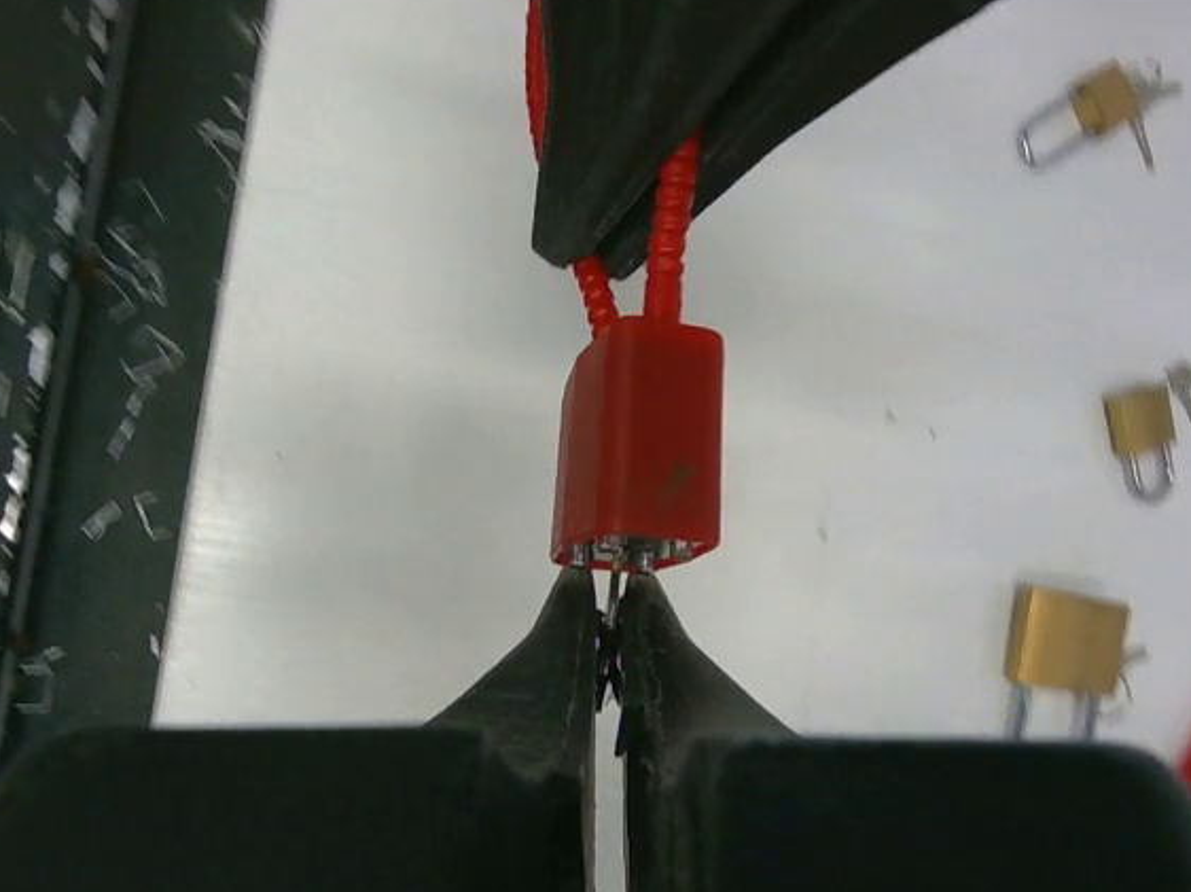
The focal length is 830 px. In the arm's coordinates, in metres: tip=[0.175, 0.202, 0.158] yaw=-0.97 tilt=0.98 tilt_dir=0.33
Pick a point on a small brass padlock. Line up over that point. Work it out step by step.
Small brass padlock: pixel (1141, 418)
Spot straight below the gripper: (459, 564)
Gap right in the picture ≈ 0.331 m
Gap up in the picture ≈ 0.067 m
Picture right, in the arm's axes = (cos(yaw), sin(yaw)) = (cos(-0.97), sin(-0.97)) = (0.565, -0.825)
Picture up, in the arm's axes = (-sin(yaw), cos(yaw)) = (0.825, 0.565)
Move = gap right * picture right + gap up * picture up = 0.331 * (0.565, -0.825) + 0.067 * (0.825, 0.565) = (0.242, -0.235) m
Target = tip + move = (0.175, 0.202) + (0.242, -0.235) = (0.417, -0.033) m
Distance to move = sqrt(0.242^2 + (-0.235)^2) = 0.337 m
Lined up before the move (within 0.02 m)? 0.337 >= 0.02, so no
